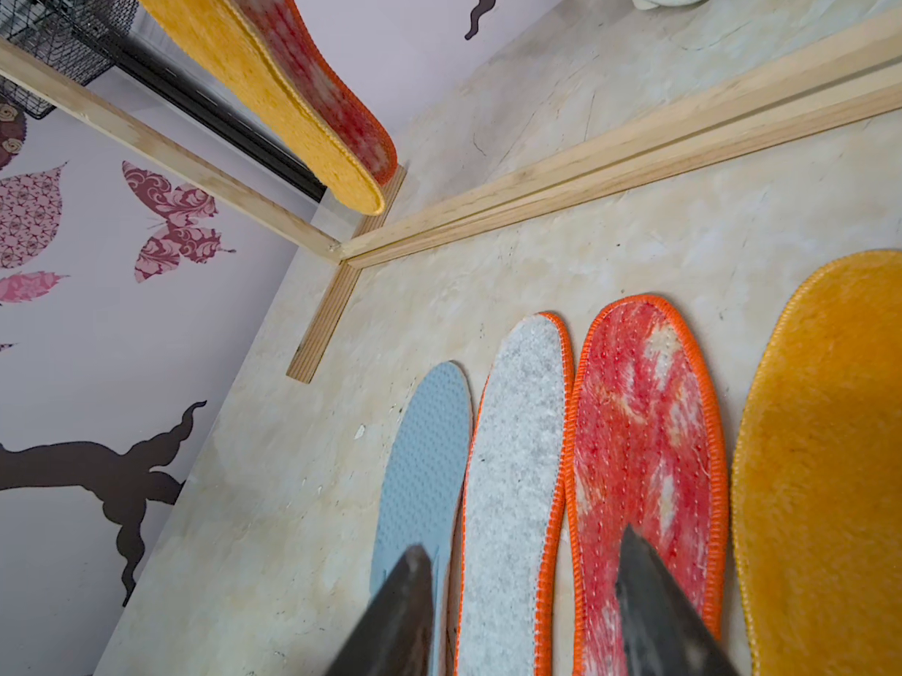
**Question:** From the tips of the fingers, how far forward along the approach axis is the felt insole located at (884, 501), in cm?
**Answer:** 4.4 centimeters.

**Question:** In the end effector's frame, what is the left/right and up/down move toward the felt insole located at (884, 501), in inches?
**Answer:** Right: 4.2 inches / down: 1.2 inches.

